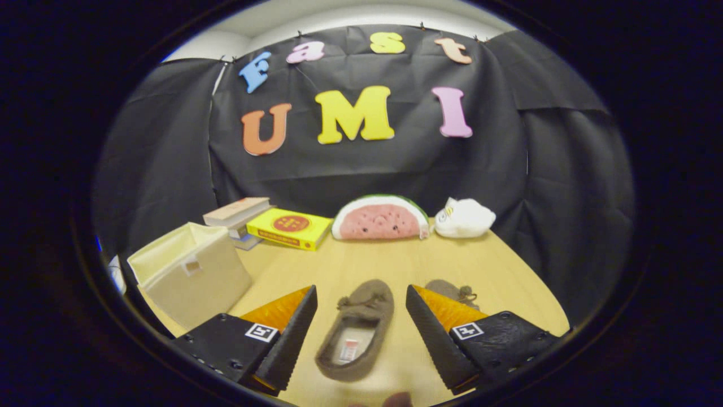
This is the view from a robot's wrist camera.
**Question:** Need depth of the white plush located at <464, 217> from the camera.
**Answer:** 489 millimeters

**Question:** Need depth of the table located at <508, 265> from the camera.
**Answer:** 357 millimeters

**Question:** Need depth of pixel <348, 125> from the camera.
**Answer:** 752 millimeters

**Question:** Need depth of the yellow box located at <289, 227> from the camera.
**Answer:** 554 millimeters

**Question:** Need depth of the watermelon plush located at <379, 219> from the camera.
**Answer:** 534 millimeters

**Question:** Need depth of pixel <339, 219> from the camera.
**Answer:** 557 millimeters

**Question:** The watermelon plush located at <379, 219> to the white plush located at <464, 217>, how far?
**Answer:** 258 millimeters

